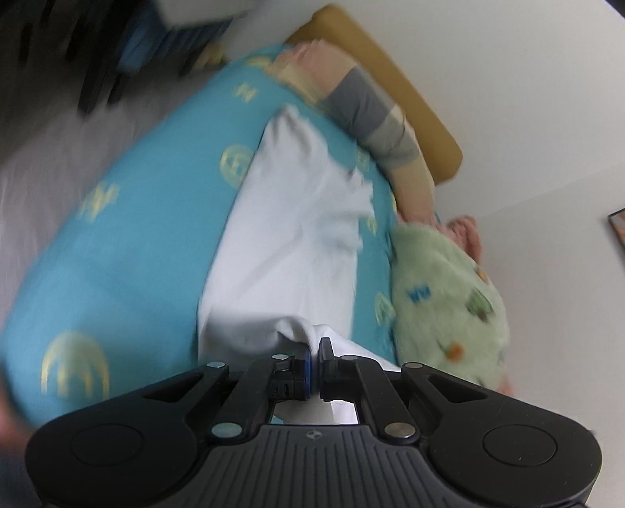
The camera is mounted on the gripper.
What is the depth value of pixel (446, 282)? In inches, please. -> 23.2
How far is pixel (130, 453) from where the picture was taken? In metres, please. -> 0.043
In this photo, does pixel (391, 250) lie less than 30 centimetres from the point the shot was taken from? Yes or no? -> no
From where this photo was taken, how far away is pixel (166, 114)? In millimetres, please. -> 810
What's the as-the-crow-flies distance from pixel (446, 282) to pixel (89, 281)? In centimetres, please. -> 62.5
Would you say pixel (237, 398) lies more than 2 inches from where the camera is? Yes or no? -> yes
